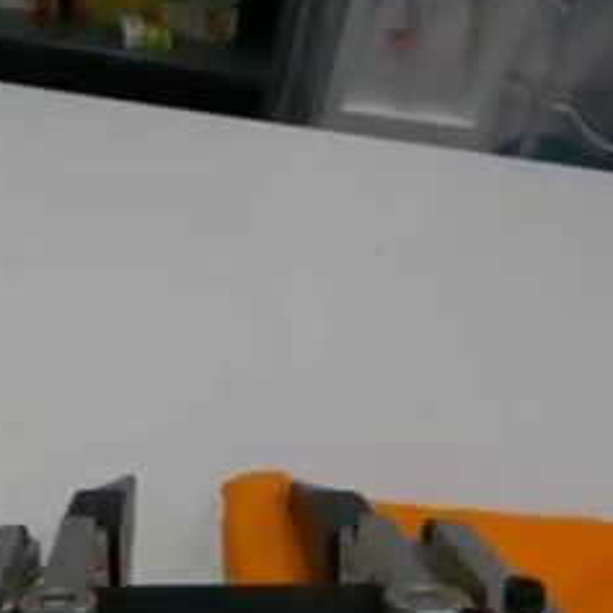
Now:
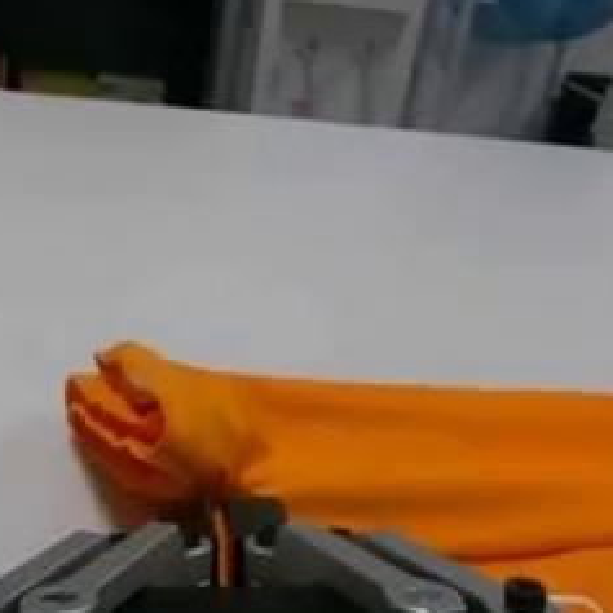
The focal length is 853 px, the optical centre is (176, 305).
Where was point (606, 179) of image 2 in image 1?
out of view
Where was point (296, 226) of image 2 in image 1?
[576, 428]
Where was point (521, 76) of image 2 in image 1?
out of view
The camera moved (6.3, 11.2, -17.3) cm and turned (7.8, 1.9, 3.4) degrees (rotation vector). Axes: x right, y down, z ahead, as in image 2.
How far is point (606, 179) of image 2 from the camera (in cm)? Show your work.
In image 1: out of view, so can't triangulate
Estimated depth ≈ 59.4 cm
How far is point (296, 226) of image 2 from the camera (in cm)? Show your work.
In image 1: (576, 428)
Lens distortion: small
Without the rotation = (576, 428) rotated by (-7.8, -1.9, -3.4) degrees = (562, 523)
Parallax in y = 523 − 226 = 297 px
Pixels from centre = 523 − 305 = 218 px
Depth = (focal length × move down − pixels from centre × move ahead) / parallax = (853 × 11.2 − 218 × (-17.3)) / 297 = (9553.6 − (-3771.4)) / 297 = 13325 / 297 = 44.9 cm
